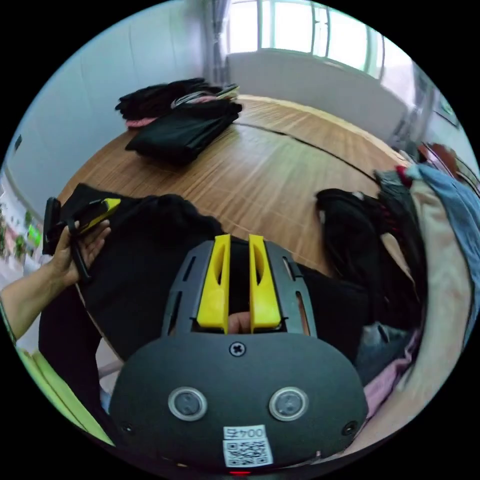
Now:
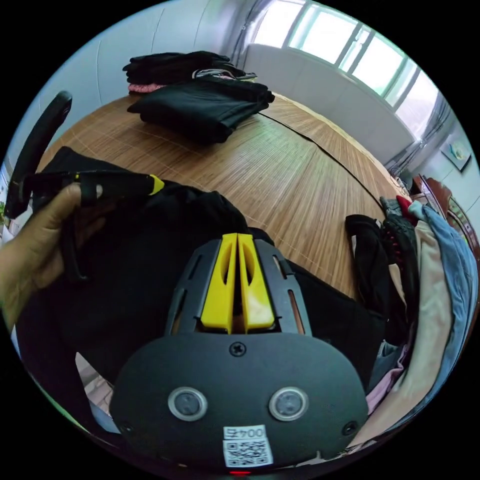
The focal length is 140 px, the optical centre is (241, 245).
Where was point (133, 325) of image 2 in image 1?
[127, 291]
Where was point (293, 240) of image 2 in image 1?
[248, 224]
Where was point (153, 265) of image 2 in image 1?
[141, 251]
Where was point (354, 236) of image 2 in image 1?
[322, 211]
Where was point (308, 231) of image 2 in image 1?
[266, 215]
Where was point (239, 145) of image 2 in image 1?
[210, 158]
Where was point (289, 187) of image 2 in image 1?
[250, 182]
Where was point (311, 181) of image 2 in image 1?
[276, 171]
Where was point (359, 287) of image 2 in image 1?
[333, 261]
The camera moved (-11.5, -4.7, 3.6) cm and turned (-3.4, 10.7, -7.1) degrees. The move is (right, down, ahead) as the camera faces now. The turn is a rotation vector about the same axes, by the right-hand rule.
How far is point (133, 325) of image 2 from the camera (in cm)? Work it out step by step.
In image 1: (127, 291)
Lens distortion: too large to triangulate
Depth by eye: about 11.4 cm
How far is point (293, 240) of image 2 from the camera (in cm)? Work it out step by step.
In image 1: (248, 224)
Lens distortion: small
With the camera's turn undone = (248, 224) rotated by (3.4, -10.7, 7.1) degrees = (225, 215)
Shift in x = 225 - 293 = -68 px
Pixels from centre = 225 - 241 = -16 px
Depth = (focal length * move right - pixels from centre * move ahead) / shift = (140 * (-11.5) - (-16) * 3.6) / (-68) = (-1610 - (-57.6)) / (-68) = -1552.4 / (-68) = 22.8 cm
